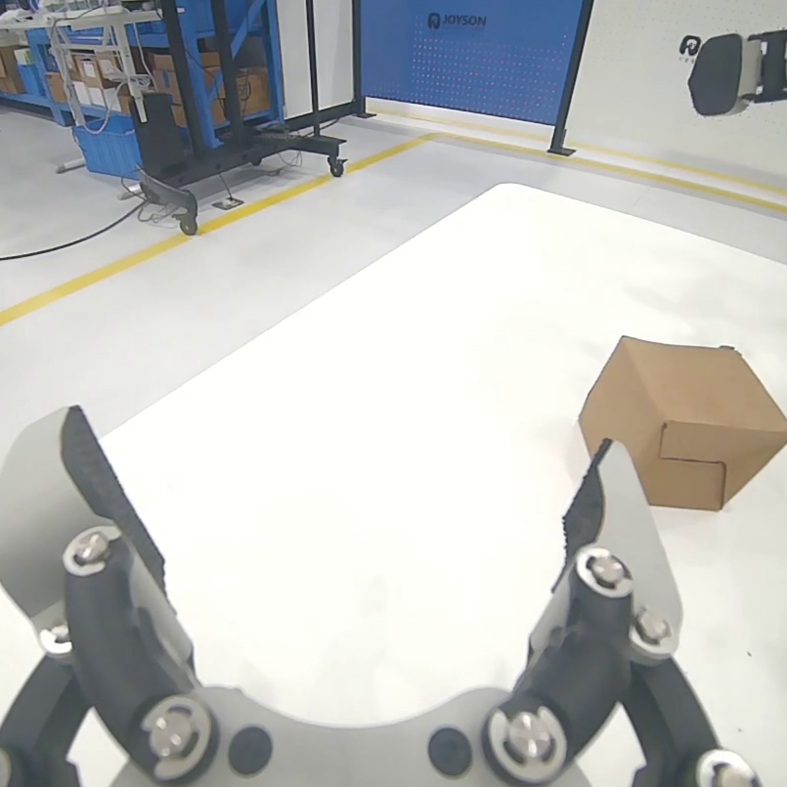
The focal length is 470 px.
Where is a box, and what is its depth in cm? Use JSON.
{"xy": [700, 425], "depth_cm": 26.0}
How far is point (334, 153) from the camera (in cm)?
248.0
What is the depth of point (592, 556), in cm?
8.4
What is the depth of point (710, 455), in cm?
27.4
